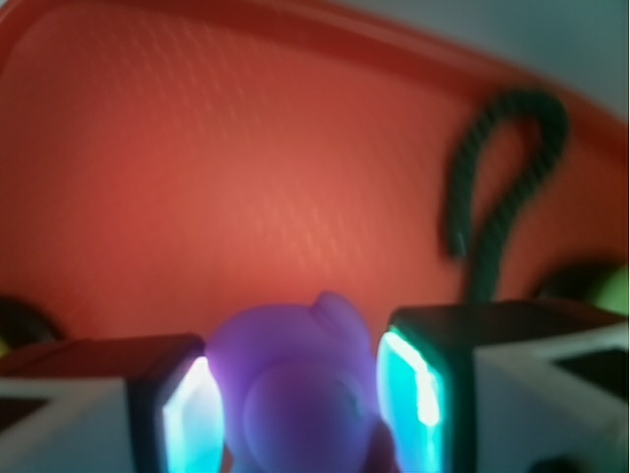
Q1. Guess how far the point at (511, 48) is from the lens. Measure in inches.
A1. 5.9

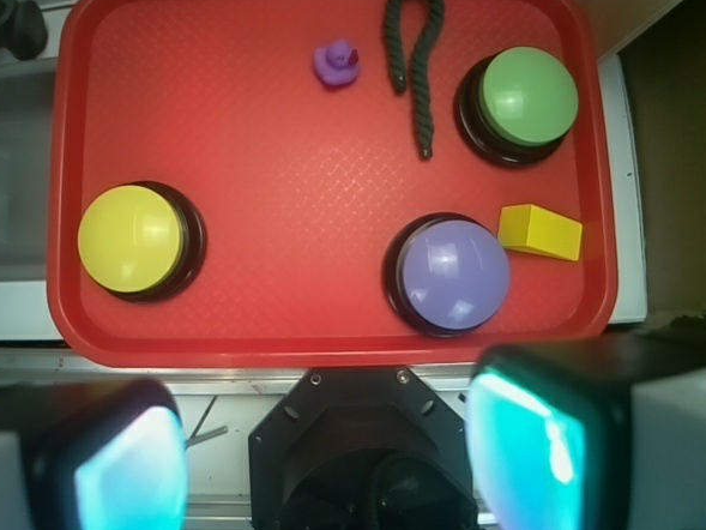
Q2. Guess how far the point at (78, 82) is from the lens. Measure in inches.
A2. 11.0

